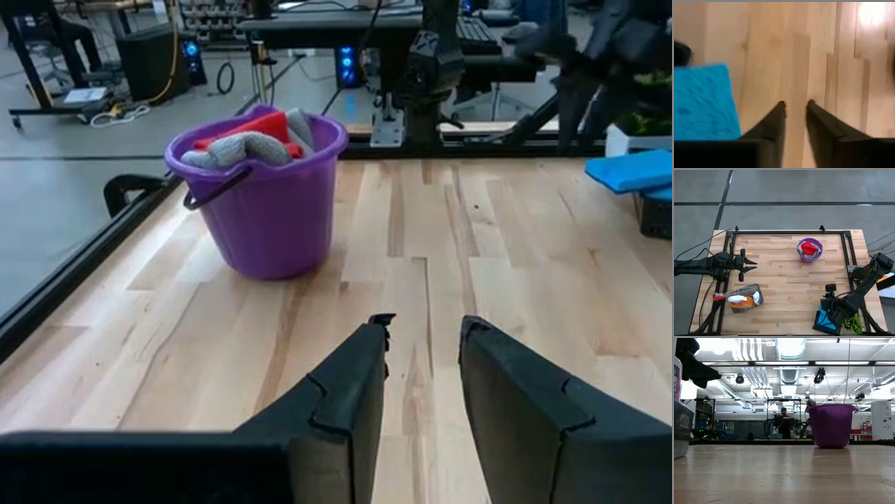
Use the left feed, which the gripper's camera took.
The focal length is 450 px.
The vector from pixel (329, 159) to the grey cloth seen at (221, 148) has a length of 9.5 cm.
Between pixel (403, 175) and the grey cloth seen at (221, 148), the one that lies farther from the camera is pixel (403, 175).
Pixel (537, 295) lies at a distance from pixel (671, 243) of about 18.9 cm.
